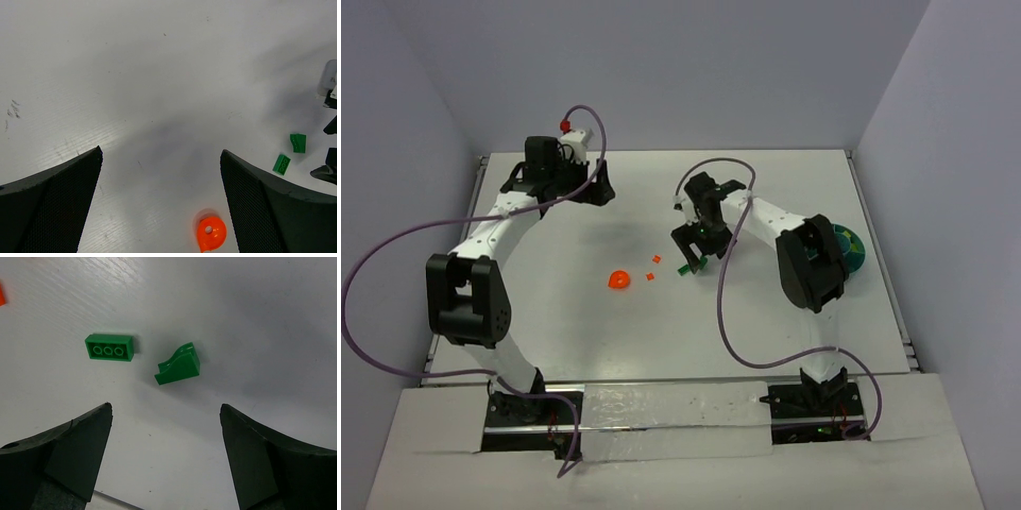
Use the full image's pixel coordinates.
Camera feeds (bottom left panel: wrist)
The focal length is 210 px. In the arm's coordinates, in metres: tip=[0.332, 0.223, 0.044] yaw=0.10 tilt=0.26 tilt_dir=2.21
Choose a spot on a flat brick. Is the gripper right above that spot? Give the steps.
Flat brick: at (109, 347)
Spot straight below the gripper: (171, 383)
Gap right in the image ≈ -0.043 m
Gap up in the image ≈ 0.036 m
Image right, in the arm's axes = (cos(yaw), sin(yaw)) = (cos(0.10), sin(0.10)) = (0.995, 0.100)
Image up, in the arm's axes = (-sin(yaw), cos(yaw)) = (-0.100, 0.995)
Move = gap right × image right + gap up × image up = -0.043 × (0.995, 0.100) + 0.036 × (-0.100, 0.995) = (-0.046, 0.032) m
New position = tip + move = (0.332, 0.223) + (-0.046, 0.032) = (0.286, 0.255) m
Distance to move = √((-0.046)² + 0.032²) = 0.056 m
Lined up (within 0.02 m)? 0.056 ≥ 0.02, so no
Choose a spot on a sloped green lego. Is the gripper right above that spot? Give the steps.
Sloped green lego: at (179, 365)
Spot straight below the gripper: (171, 383)
Gap right in the image ≈ 0.008 m
Gap up in the image ≈ 0.027 m
Image right, in the arm's axes = (cos(yaw), sin(yaw)) = (cos(0.10), sin(0.10)) = (0.995, 0.100)
Image up, in the arm's axes = (-sin(yaw), cos(yaw)) = (-0.100, 0.995)
Move = gap right × image right + gap up × image up = 0.008 × (0.995, 0.100) + 0.027 × (-0.100, 0.995) = (0.005, 0.028) m
New position = tip + move = (0.332, 0.223) + (0.005, 0.028) = (0.337, 0.251) m
Distance to move = √(0.005² + 0.028²) = 0.028 m
Lined up (within 0.02 m)? 0.028 ≥ 0.02, so no
